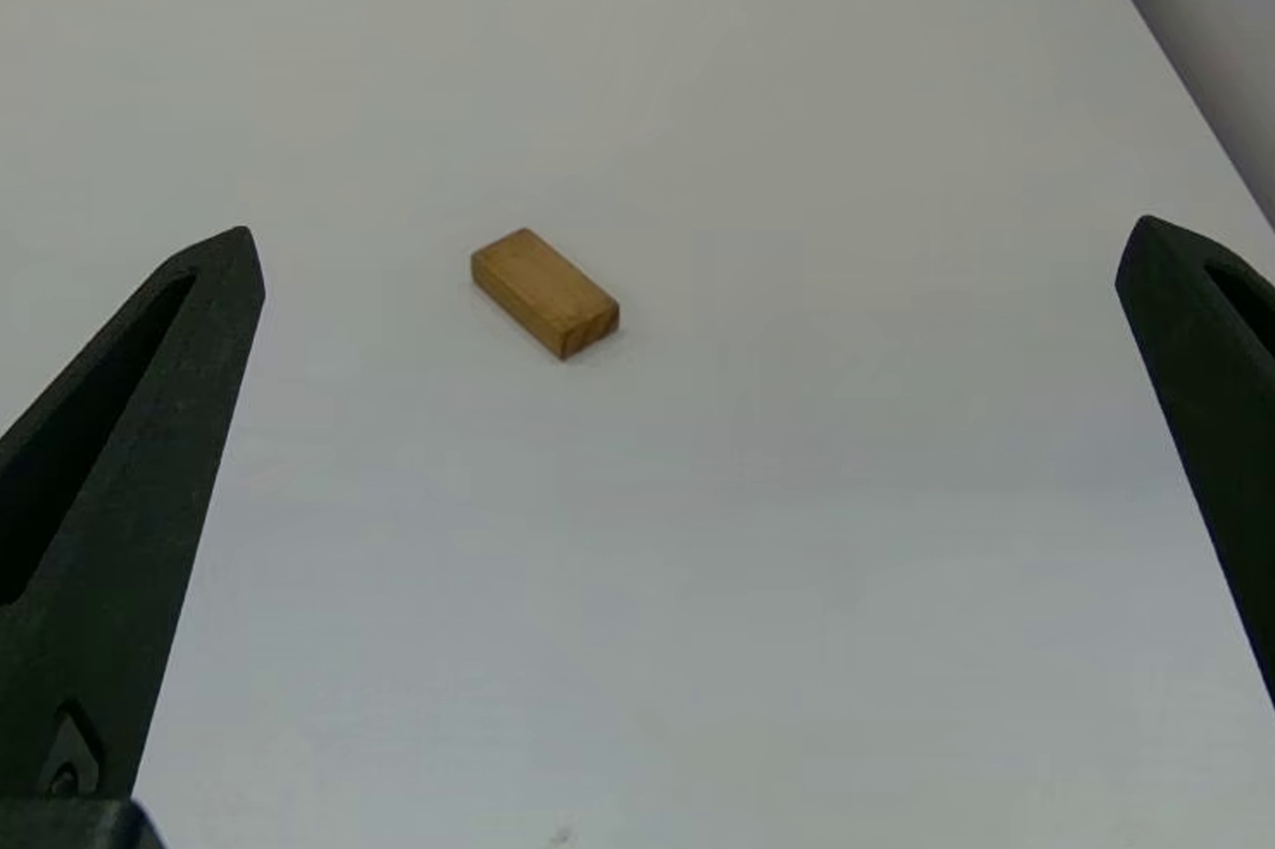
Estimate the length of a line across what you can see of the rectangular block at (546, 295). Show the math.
True size ~ 5.9 cm
Edge pixels: (489, 245), (599, 341)
Size in the image = sqrt((599 - 489)**2 + (341 - 245)**2) = 146 px
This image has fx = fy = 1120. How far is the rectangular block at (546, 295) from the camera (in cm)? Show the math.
Distance from the camera = focal length * true size / size in the image = 1120 * 5.9 / 146 = 45.3 cm
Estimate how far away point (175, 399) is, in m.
0.099
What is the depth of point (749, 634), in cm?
33.7
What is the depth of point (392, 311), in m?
0.445
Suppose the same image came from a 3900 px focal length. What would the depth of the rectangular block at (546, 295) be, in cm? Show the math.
Distance from the camera = focal length * true size / size in the image = 3900 * 5.9 / 146 = 157.6 cm
